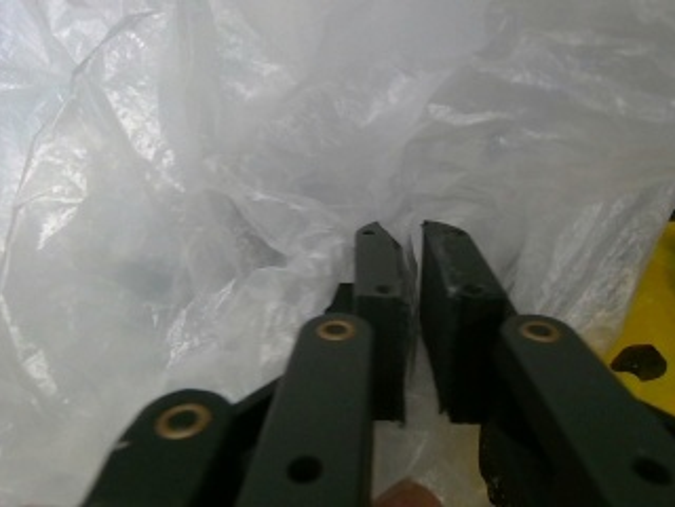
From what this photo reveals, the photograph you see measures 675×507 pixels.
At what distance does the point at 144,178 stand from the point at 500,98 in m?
0.104

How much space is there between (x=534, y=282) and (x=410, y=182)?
3.8cm

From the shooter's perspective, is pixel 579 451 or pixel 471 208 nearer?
pixel 579 451

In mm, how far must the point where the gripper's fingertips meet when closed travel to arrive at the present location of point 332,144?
45

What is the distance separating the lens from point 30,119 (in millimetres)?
139

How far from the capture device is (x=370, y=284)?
8.1 centimetres

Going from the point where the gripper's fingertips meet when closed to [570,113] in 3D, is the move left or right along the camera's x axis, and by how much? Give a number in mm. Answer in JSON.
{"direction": "right", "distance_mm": 49}

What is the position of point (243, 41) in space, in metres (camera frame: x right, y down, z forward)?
(-0.030, -0.068, 0.149)

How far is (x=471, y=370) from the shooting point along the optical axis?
0.076m

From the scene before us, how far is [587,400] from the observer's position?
0.054 metres

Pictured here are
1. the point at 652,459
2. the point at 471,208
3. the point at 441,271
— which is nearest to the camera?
the point at 652,459

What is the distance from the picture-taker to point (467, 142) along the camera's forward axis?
121mm

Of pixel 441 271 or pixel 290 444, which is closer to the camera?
pixel 290 444

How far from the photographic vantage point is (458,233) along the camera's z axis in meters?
0.095

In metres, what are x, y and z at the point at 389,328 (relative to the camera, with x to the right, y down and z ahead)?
(0.009, 0.013, 0.077)

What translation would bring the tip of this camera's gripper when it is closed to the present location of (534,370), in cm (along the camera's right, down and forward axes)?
(1.1, 0.8, -5.3)

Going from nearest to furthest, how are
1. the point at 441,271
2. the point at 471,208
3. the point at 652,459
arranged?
the point at 652,459, the point at 441,271, the point at 471,208

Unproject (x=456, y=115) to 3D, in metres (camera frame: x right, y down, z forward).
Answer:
(0.033, -0.038, 0.126)

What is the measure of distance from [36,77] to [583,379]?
0.167 metres

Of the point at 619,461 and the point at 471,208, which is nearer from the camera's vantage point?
the point at 619,461

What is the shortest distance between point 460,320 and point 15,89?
15.1cm

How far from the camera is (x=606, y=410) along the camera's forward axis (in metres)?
0.052

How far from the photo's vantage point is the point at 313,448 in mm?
51

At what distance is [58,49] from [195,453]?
14.6cm

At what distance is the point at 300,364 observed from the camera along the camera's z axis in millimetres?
65
